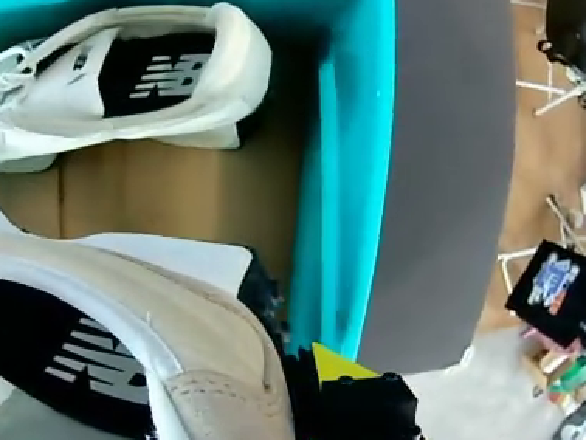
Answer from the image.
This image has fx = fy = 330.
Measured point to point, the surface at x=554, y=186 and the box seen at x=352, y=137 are 166 centimeters apart.
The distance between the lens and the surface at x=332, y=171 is 18 centimeters.
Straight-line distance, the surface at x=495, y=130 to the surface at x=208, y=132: 28 centimeters.
